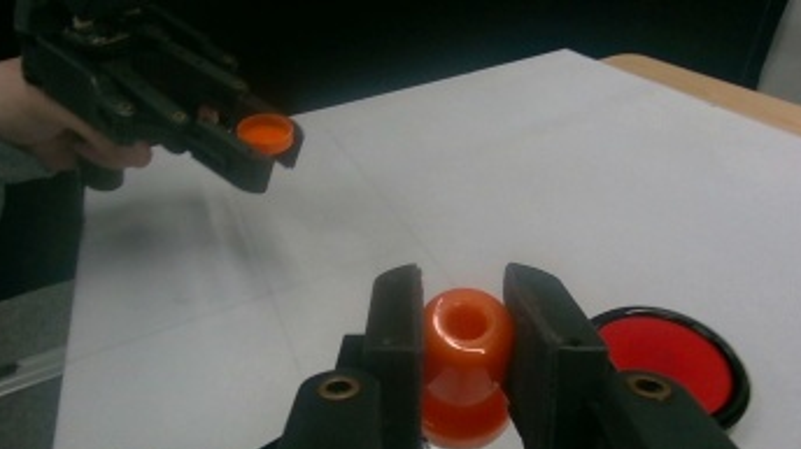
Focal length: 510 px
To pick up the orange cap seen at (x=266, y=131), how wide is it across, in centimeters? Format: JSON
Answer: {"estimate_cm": 2.5}
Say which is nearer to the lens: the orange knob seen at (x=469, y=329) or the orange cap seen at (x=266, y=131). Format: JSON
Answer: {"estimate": "orange knob"}
